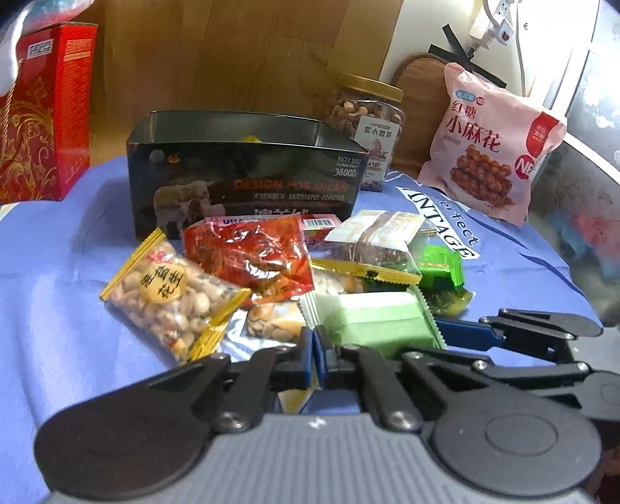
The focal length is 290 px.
* **straight-line distance the open black box at [240, 182] to the surface at [265, 233] (inches):** 2
* **range to the open black box at [240, 182] (inches):** 8
* **farther item, the pink bag at [492, 144] vs the light green packet at [372, 318]:** pink bag
* **distance from camera to the brown bar at [376, 237] (inches):** 8
* **distance from the peanut packet at [171, 295] to the pink bag at [492, 144] (inches):** 19
* **depth to the red packet at [252, 252] (inches):** 8
* **the surface at [496, 78] → the brown bar at [376, 237] length (inches):** 21
* **point-to-point distance the light green packet at [372, 318]–the surface at [248, 191] (inches):** 5
